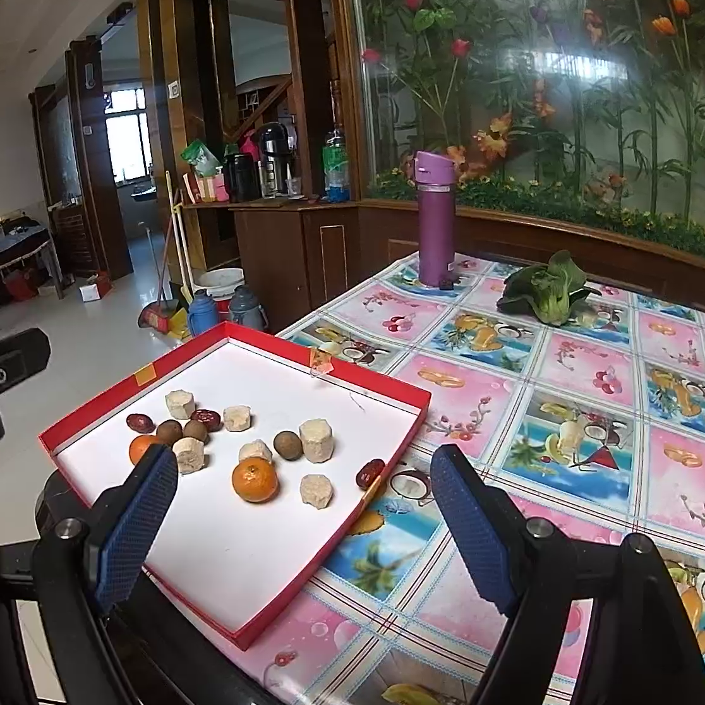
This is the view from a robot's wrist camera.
Prompt: Reading the photo row by row from the top, which of the purple bottle near (x=433, y=170) or the fruit near (x=253, y=479) would you reach first?
a: the fruit
b: the purple bottle
Response: b: the purple bottle

Prompt: Slicing the image top to bottom at a point between the fruit near (x=253, y=479) and the purple bottle near (x=433, y=170), would the purple bottle near (x=433, y=170) be in the left or right half?
a: left
b: right
Response: b: right

Prompt: Splitting the image with a vertical line between the purple bottle near (x=433, y=170) and the fruit near (x=253, y=479), is the purple bottle near (x=433, y=170) in the left or right part?
a: left
b: right
Response: b: right

